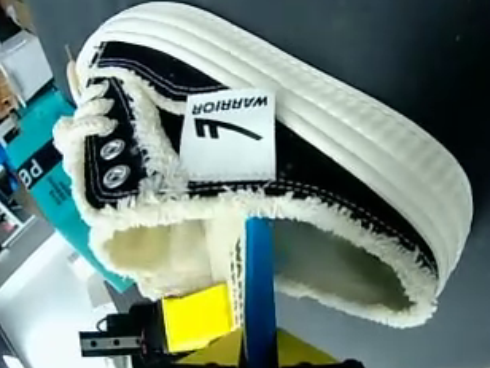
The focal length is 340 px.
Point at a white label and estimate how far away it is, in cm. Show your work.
Position in the image: (228, 134)
Endpoints: (179, 138), (275, 134)
Apparent size = sqrt((275 - 179)^2 + (138 - 134)^2) = 96 px
Actual size ≈ 3.4 cm
Depth = focal length * actual size / apparent size = 340 * 3.4 / 96 = 12.0 cm
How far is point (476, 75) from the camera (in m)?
0.08
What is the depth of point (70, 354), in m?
2.68
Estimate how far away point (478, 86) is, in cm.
8.5
